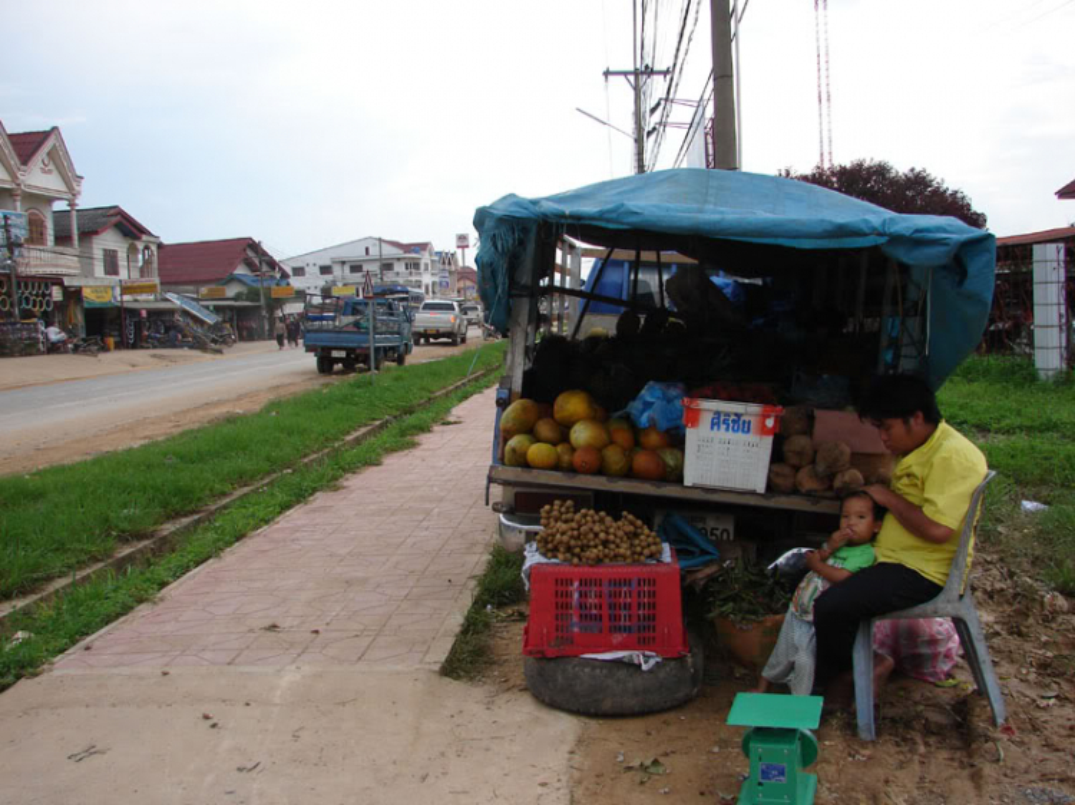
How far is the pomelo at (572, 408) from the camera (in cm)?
476.2
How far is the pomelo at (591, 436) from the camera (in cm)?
453.9
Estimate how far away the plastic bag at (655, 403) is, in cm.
458.2
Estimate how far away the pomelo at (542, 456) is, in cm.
453.1
